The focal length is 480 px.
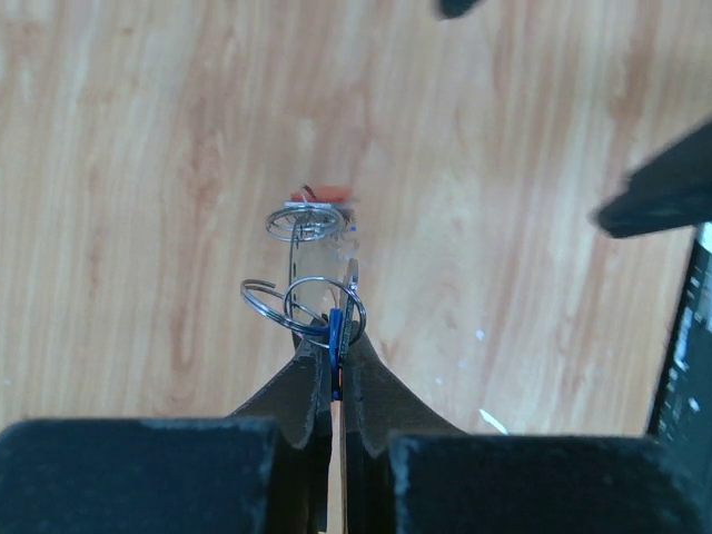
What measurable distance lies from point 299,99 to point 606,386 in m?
0.317

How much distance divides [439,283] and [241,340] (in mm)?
159

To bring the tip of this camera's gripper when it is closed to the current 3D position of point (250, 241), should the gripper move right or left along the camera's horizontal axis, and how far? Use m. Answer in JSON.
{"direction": "left", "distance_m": 0.075}

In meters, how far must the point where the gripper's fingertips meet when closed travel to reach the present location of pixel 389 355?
0.228

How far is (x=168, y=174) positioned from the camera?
1.197ft

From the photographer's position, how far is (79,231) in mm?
369

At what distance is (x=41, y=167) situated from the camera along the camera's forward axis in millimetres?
367

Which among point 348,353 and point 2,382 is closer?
point 348,353

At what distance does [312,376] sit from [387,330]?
27.6 centimetres

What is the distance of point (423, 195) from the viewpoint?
1.185 feet

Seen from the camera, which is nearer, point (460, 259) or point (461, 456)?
point (461, 456)

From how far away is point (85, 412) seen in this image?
37.9 centimetres

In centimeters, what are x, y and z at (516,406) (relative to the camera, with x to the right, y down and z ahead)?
(12.3, 10.7, 37.0)

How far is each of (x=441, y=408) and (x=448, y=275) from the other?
0.339 feet

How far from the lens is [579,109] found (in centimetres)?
35.5

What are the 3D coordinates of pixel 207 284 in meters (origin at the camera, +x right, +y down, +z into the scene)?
(-0.115, 0.013, 0.370)

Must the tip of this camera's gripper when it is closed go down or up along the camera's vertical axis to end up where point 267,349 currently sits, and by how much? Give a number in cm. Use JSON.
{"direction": "down", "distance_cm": 4.6}

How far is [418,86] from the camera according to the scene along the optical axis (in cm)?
35.6

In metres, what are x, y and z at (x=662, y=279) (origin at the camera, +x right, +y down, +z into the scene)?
(0.228, 0.010, 0.361)

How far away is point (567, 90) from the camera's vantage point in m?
0.354

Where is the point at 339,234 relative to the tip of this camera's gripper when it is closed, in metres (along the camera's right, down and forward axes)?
(-0.007, -0.043, 0.213)

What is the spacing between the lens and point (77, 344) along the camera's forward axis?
0.375 m

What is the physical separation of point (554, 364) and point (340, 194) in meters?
0.207

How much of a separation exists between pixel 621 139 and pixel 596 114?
26mm

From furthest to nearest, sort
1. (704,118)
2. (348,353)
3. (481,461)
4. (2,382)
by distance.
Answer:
(2,382), (704,118), (348,353), (481,461)

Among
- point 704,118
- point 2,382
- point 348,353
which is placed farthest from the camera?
point 2,382

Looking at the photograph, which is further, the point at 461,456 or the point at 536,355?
the point at 536,355
